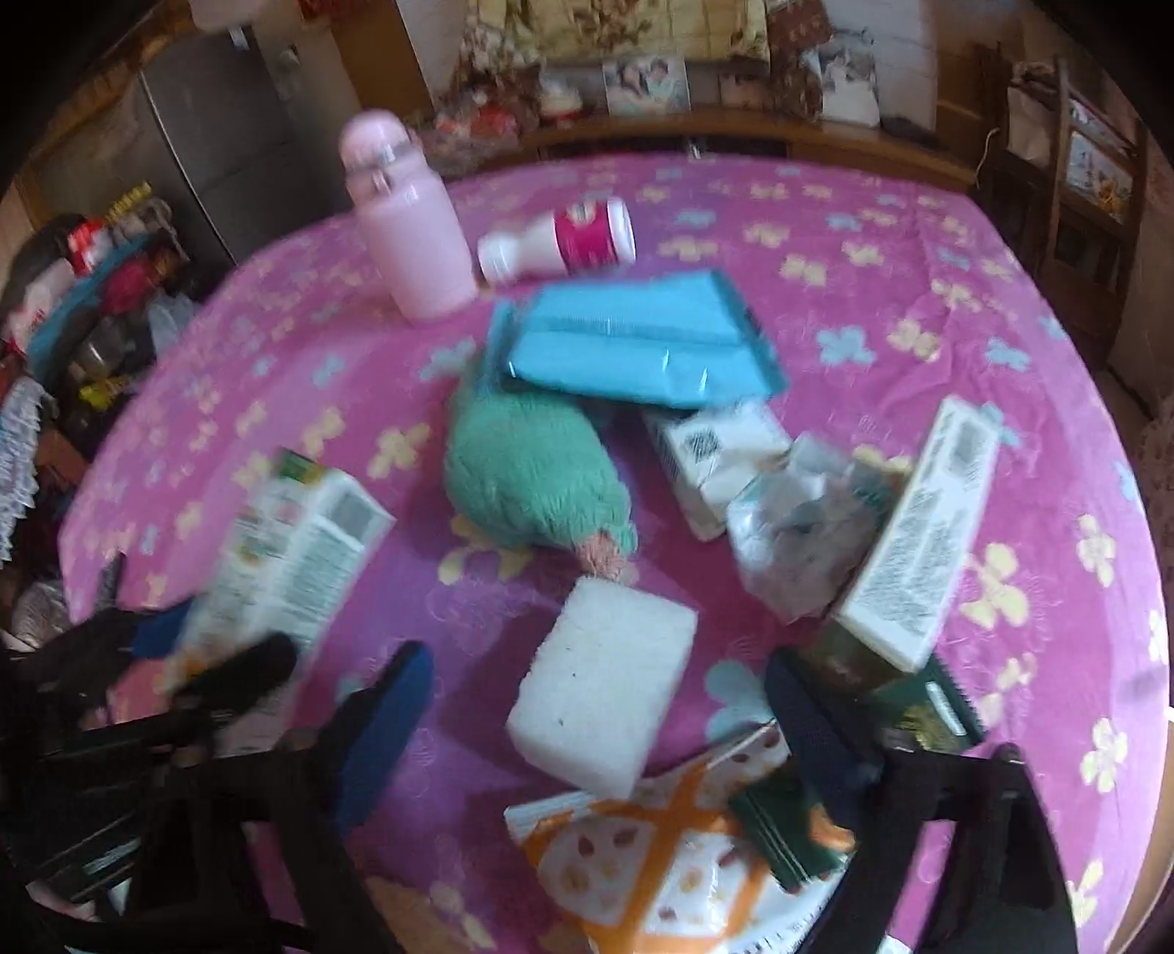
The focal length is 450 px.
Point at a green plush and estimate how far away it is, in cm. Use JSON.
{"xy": [527, 465], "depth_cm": 14.3}
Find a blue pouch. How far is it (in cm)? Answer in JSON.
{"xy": [682, 343], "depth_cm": 16.9}
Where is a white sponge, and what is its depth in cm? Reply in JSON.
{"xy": [596, 690], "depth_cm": 10.8}
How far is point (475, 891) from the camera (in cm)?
11.3
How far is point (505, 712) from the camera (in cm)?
14.8
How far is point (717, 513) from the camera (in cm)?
15.7
